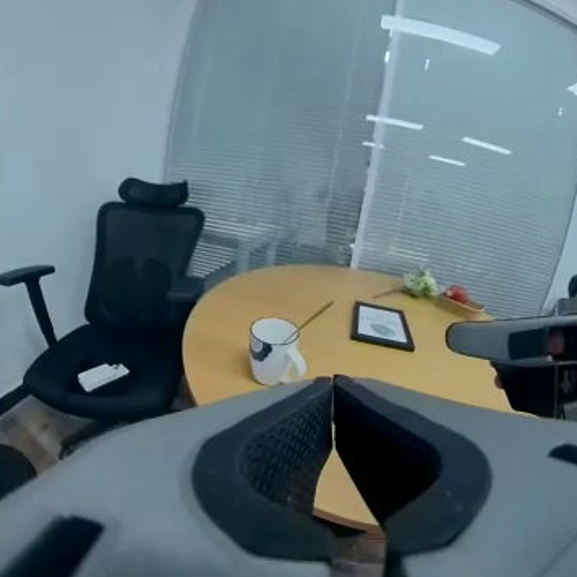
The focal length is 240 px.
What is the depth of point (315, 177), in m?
1.058
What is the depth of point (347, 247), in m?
1.109
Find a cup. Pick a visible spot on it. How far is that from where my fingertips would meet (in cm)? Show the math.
Where the fingertips would meet: at (338, 369), depth ≈ 11.0 cm
Cup: at (273, 349), depth ≈ 33.8 cm
Forward = object depth − fingertip depth = 33.8 − 11.0 = 22.8 cm
Right of the fingertips ≈ -7.8 cm
Down from the fingertips ≈ 8.1 cm
Total distance = √(forward² + right² + down²) = √(22.8² + (-7.8)² + 8.1²) = 25.4 cm
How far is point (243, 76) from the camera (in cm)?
98.1
